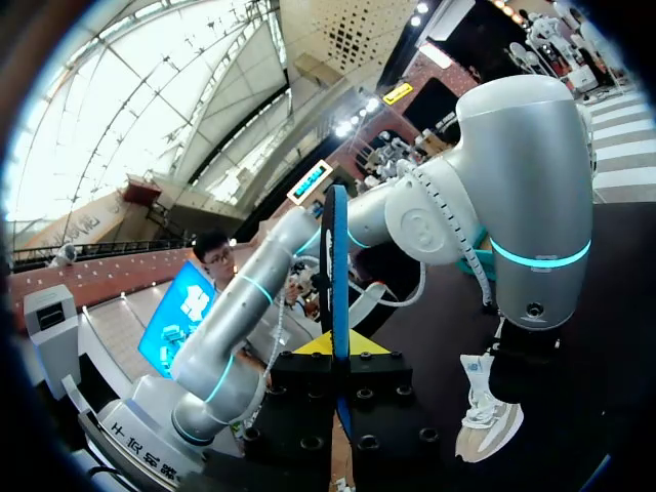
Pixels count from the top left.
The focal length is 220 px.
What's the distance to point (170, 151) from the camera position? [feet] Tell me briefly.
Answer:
Relative to the camera, point (170, 151) sits at a depth of 11.7 feet.
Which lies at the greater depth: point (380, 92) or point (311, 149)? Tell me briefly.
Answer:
From the camera's viewpoint, the farther of point (380, 92) and point (311, 149) is point (311, 149).
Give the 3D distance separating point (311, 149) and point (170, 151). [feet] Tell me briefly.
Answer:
Straight-line distance, point (311, 149) to point (170, 151): 15.1 feet.
